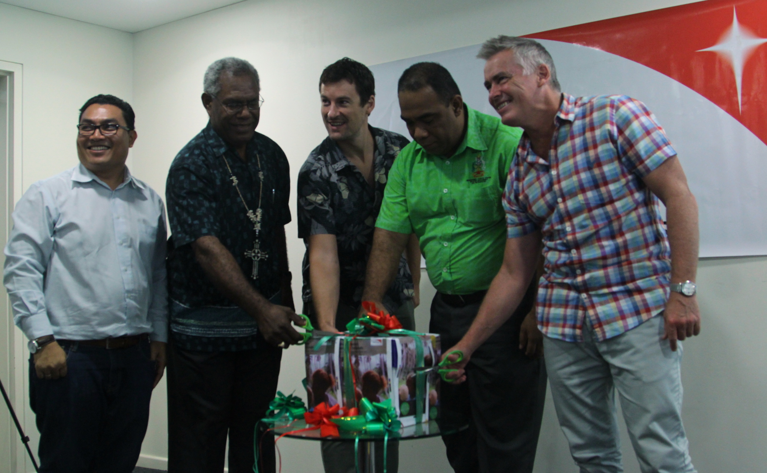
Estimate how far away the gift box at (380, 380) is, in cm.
162.4
